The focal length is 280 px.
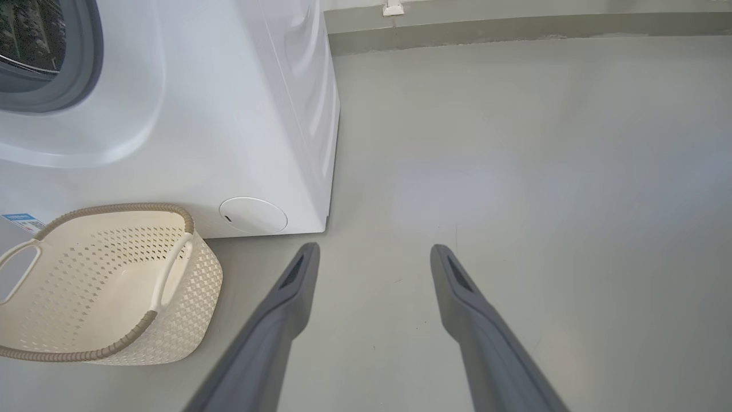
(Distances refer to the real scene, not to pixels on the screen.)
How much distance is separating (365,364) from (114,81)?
0.441m

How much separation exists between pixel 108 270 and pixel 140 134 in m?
0.320

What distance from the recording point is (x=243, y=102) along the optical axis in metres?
0.288

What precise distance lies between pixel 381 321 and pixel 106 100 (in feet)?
1.427

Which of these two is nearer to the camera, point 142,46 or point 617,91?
point 142,46

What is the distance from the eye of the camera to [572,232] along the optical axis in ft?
1.446

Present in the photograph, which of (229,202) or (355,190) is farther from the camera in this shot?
(355,190)

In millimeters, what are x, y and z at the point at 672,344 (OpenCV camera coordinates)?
(386, 176, 327)

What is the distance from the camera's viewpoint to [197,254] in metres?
0.391

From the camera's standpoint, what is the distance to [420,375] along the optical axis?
0.349 metres

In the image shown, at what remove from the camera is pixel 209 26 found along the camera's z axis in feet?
0.756

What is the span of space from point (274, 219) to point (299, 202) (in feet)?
0.215

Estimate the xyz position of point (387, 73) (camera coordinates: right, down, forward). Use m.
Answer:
(0.065, -0.382, 0.810)

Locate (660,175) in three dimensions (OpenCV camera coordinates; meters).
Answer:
(0.536, -0.053, 0.485)

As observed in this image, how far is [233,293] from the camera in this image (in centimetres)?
45.5

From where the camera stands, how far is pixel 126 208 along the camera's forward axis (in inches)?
16.59

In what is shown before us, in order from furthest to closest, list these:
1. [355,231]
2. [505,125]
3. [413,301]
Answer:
[505,125], [355,231], [413,301]

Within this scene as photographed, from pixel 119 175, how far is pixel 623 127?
2.996ft

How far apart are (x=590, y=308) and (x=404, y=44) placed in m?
0.827

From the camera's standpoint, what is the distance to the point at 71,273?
441 mm

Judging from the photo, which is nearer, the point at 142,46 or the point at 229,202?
the point at 142,46

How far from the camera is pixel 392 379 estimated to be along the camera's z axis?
1.149ft

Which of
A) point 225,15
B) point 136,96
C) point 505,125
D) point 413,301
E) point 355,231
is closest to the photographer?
point 225,15
